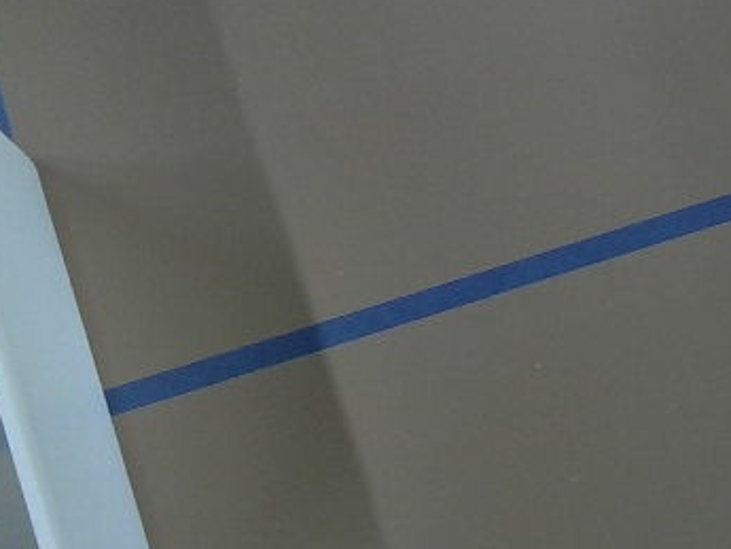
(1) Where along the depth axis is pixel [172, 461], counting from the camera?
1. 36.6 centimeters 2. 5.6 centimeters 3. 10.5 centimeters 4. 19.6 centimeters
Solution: 1. 36.6 centimeters
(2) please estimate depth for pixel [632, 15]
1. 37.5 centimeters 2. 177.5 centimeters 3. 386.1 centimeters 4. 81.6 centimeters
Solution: 1. 37.5 centimeters
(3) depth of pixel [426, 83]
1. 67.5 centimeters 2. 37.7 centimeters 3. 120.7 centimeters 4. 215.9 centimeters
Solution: 2. 37.7 centimeters
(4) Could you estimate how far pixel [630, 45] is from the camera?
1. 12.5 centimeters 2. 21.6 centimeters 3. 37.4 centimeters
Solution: 3. 37.4 centimeters
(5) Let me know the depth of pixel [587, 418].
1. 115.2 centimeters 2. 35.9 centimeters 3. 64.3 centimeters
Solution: 2. 35.9 centimeters
